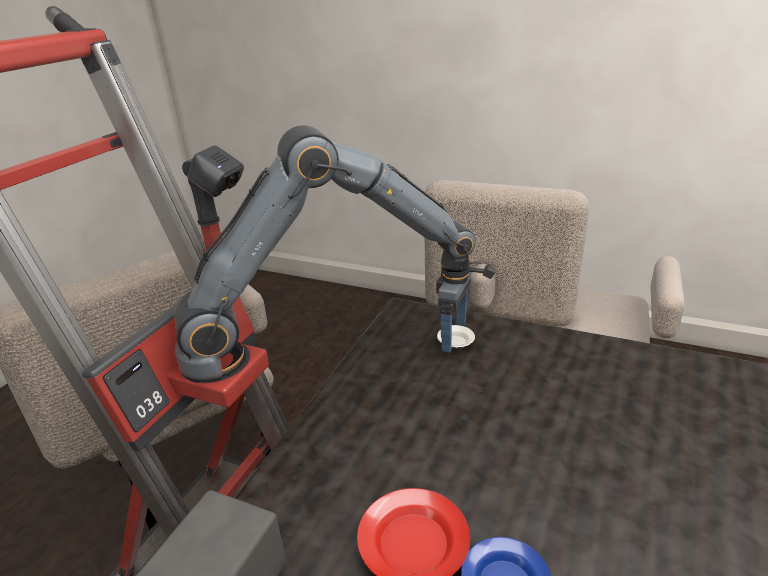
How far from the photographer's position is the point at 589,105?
96.21 inches

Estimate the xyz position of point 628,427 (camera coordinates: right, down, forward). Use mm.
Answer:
(526, 300, 1198)

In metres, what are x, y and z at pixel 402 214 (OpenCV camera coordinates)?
(0.041, -0.161, 1.221)

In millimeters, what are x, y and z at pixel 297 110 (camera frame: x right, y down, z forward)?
(-471, -967, 3035)

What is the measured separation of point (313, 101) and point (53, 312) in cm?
220.1

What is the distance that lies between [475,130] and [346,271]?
3.633 feet

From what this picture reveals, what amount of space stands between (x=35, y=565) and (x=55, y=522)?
0.539ft

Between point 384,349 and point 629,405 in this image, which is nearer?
point 629,405

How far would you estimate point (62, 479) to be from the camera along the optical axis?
2131mm

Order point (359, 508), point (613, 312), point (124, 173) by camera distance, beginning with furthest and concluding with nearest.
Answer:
point (124, 173)
point (613, 312)
point (359, 508)

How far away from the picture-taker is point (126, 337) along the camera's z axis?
1482 mm

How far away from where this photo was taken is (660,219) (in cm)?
255.4

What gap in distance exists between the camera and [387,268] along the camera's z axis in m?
3.302

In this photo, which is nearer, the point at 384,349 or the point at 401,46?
the point at 384,349

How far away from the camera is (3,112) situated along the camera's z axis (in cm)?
245.6

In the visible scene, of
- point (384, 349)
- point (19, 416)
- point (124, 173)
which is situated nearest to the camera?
point (384, 349)

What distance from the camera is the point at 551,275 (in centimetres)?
189.7

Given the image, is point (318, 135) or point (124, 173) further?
point (124, 173)

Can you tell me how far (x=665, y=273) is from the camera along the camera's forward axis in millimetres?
1851

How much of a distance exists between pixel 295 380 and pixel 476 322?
1.249 metres

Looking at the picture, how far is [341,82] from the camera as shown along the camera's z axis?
9.366 ft

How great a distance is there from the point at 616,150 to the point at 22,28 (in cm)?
269.9

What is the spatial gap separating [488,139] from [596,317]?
3.586 feet
